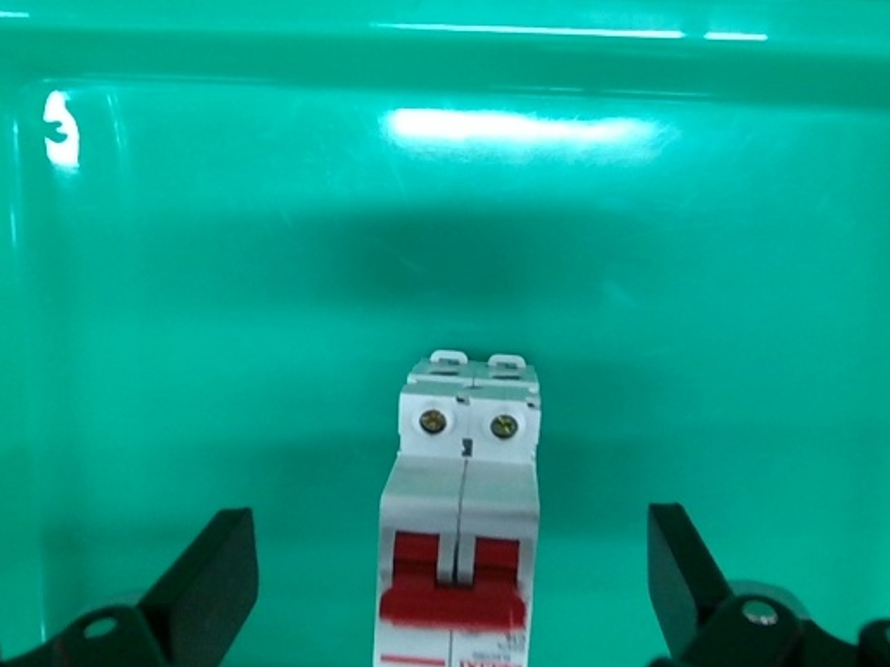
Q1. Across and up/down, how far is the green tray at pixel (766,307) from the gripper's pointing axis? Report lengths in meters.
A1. 0.094 m to the right; 0.045 m up

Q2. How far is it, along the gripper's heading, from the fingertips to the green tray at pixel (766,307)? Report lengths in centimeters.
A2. 4.5 cm

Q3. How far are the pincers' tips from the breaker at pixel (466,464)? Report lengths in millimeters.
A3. 13 mm

